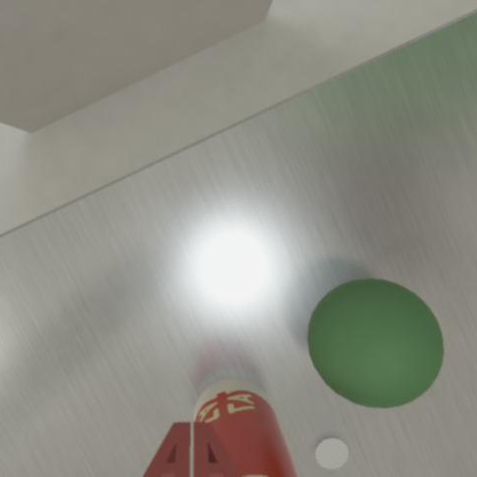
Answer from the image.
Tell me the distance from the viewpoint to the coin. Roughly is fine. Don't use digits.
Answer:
two hundred seventy-three millimetres
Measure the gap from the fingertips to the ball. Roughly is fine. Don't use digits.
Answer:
one hundred twenty-two millimetres
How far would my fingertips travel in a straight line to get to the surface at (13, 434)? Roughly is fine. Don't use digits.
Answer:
two hundred nine millimetres
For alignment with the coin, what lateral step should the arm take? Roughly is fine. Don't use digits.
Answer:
eighty-seven millimetres to the right
